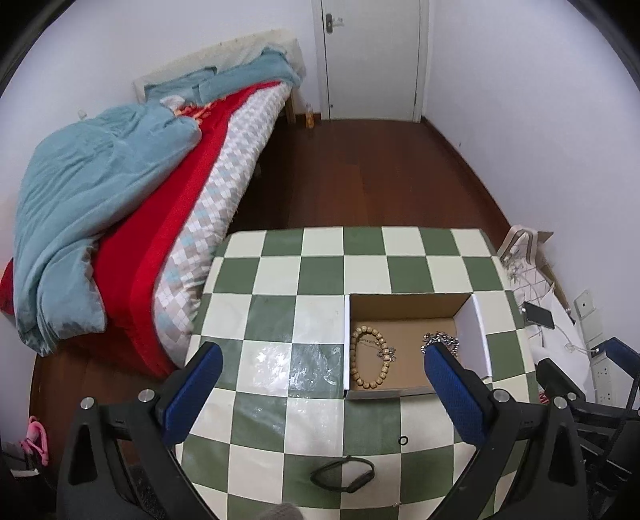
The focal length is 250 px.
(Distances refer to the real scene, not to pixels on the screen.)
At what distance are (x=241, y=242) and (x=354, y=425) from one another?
0.380 metres

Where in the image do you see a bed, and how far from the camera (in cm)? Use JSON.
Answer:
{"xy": [120, 192], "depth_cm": 44.0}

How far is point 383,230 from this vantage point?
0.459 metres

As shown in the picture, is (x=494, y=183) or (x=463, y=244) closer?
(x=463, y=244)

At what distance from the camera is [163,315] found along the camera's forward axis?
0.365m

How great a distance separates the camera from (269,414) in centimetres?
28.2

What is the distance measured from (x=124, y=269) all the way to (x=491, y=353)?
67.6 centimetres

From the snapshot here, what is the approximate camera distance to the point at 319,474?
0.756 ft

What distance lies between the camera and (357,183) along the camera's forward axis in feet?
4.223

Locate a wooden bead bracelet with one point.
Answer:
(362,360)

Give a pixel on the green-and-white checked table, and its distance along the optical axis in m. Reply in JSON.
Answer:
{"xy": [280, 304], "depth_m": 0.380}

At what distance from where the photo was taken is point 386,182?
128.6cm

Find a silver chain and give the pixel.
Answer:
(440, 340)

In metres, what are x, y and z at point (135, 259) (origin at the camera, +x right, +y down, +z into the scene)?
(-0.374, -0.026, 0.390)

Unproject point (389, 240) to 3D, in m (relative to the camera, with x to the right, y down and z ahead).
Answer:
(0.127, -0.059, 0.445)

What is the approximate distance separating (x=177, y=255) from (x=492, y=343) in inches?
23.17

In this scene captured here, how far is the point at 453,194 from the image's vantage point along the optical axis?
4.004 feet

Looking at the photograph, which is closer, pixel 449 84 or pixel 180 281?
pixel 180 281

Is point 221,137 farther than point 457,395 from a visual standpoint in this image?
Yes

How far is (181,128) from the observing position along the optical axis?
2.016ft

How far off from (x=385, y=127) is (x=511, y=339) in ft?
6.659

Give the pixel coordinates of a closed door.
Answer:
(372,60)

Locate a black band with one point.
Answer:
[344, 474]
